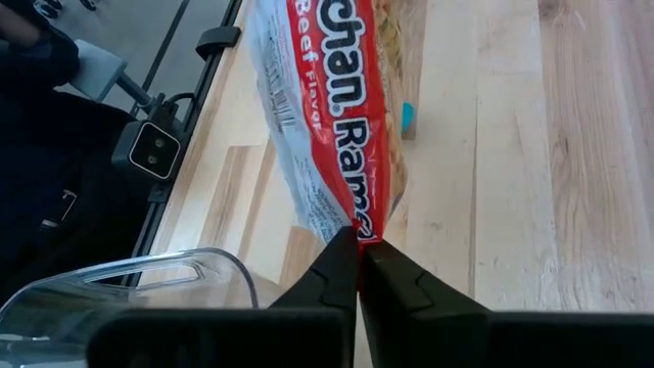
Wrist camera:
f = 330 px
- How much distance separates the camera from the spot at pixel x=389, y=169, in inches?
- ~3.8 inches
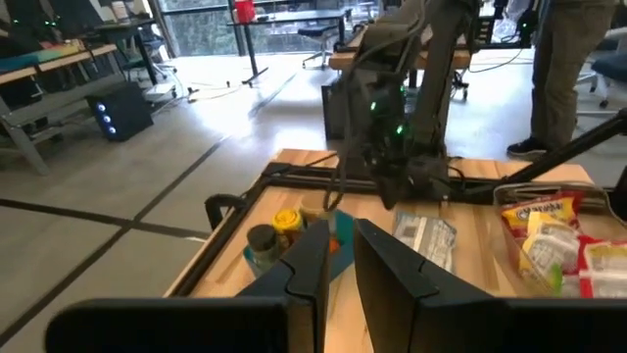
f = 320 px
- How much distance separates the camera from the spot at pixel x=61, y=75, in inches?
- ~120.3 inches
